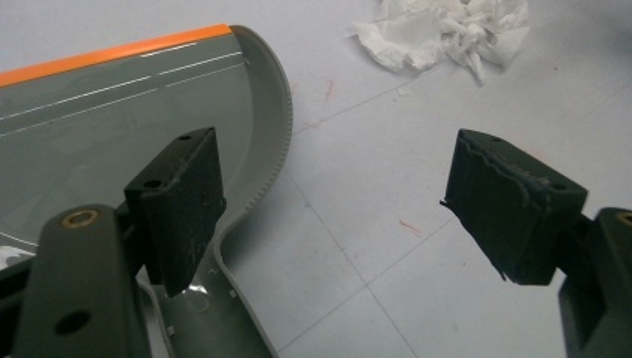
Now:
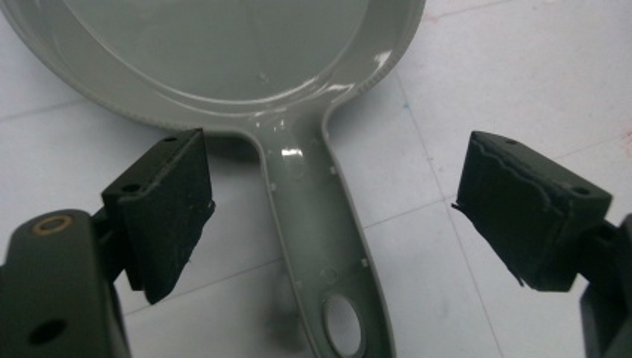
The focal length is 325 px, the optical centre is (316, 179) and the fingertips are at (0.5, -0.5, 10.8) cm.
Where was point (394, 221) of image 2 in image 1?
[323, 323]
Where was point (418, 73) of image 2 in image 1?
[312, 174]
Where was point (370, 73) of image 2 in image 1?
[259, 186]
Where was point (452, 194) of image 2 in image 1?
[372, 277]
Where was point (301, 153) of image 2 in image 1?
[202, 284]
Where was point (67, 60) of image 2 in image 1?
out of view
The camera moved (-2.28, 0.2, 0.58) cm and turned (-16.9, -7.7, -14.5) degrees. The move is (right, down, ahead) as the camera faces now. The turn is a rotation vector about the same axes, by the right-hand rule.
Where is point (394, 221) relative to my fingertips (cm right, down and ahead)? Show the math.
In image 1: (323, 323)
Lens distortion: small
Without the rotation = (323, 323) rotated by (16.9, 7.7, 14.5) degrees = (342, 223)
Parallax in x = 342 - 394 = -52 px
Pixels from centre = 342 - 316 = 26 px
Depth = (focal length × move right - pixels from centre × move ahead) / parallax = (325 × (-2.28) - 26 × 0.58) / (-52) = (-741 - 15.08) / (-52) = -756.08 / (-52) = 14.5 cm
Right of the camera = (x - centre x) × depth / focal length = (394 - 316) × 14.5 / 325 = 3.5 cm
Down from the camera = (y - centre y) × depth / focal length = (221 - 179) × 14.5 / 325 = 1.9 cm
Offset = (right, down, depth) - fingertips = (3.5, 1.9, 14.5) - (0.5, -0.5, 10.8) = (3.0, 2.4, 3.7) cm
If I closed now, would that point be between the fingertips? no
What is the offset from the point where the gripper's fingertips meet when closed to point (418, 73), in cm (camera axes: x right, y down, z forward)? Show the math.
In image 1: (312, 174)
Lens distortion: small
Without the rotation = (312, 174) rotated by (16.9, 7.7, 14.5) degrees = (371, 80)
Parallax in x = 371 - 418 = -47 px
Pixels from centre = 371 - 316 = 55 px
Depth = (focal length × move right - pixels from centre × move ahead) / parallax = (325 × (-2.28) - 55 × 0.58) / (-47) = (-741 - 31.9) / (-47) = -772.9 / (-47) = 16.4 cm
Right of the camera = (x - centre x) × depth / focal length = (418 - 316) × 16.4 / 325 = 5.1 cm
Down from the camera = (y - centre y) × depth / focal length = (73 - 179) × 16.4 / 325 = -5.3 cm
Offset = (right, down, depth) - fingertips = (5.1, -5.3, 16.4) - (0.5, -0.5, 10.8) = (4.6, -4.8, 5.6) cm
If I closed now, would that point be between the fingertips? no
